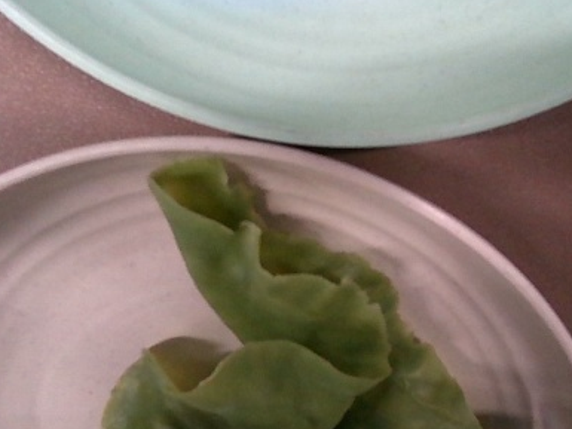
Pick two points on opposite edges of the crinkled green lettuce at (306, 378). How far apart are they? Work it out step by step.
True span ≈ 8.7 cm
Endpoints: (122, 378), (450, 378)
Span in the image = 450 - 122 = 328 px
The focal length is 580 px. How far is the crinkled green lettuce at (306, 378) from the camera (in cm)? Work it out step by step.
Depth = focal length × true span / span in the image = 580 × 8.7 / 328 = 15.4 cm
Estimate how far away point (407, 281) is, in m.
0.141
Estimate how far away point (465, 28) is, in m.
0.123
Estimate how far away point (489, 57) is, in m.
0.120
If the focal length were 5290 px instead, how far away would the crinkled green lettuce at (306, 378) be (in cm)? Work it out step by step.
Depth = focal length × true span / span in the image = 5290 × 8.7 / 328 = 140.3 cm
